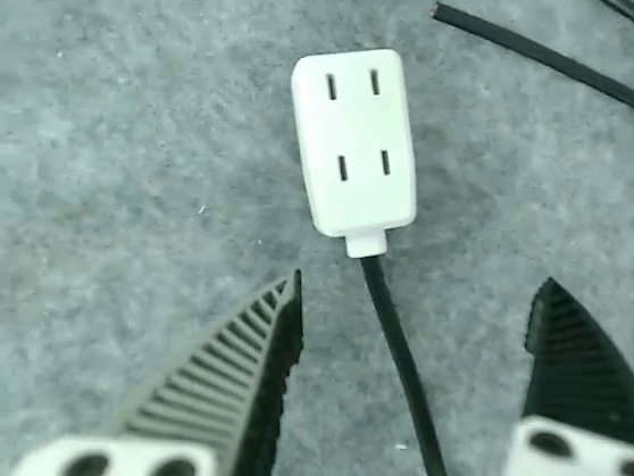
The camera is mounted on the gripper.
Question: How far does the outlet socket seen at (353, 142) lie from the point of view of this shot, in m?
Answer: Approximately 0.140 meters.

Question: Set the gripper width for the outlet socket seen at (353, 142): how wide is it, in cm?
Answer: Approximately 3.1 centimeters.

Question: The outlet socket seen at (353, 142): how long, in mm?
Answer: Approximately 57 millimeters.

